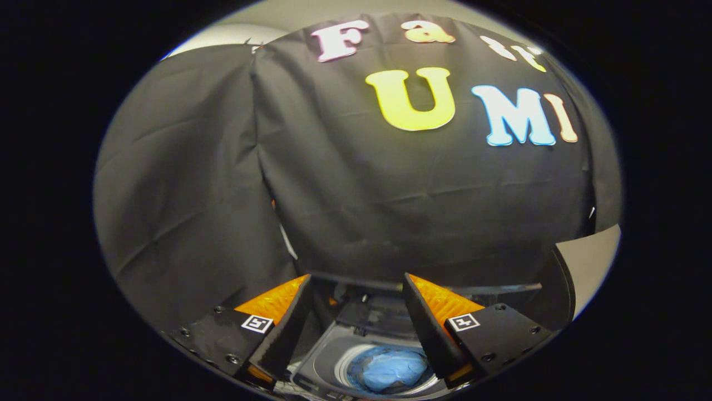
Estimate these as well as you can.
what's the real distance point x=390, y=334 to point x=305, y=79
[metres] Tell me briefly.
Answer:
Estimated: 0.950m.
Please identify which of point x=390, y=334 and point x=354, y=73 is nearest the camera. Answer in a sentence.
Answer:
The nearer one is point x=390, y=334.
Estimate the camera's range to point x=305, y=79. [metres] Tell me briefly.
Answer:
Roughly 0.518m from the viewpoint.
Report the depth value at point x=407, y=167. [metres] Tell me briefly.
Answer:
About 0.635m from the camera.
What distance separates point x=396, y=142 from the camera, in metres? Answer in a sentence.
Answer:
Its depth is about 0.612m.
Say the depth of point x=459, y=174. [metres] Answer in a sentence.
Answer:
It's 0.603m away.
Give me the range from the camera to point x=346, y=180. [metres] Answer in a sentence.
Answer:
Point x=346, y=180 sits about 0.657m away.
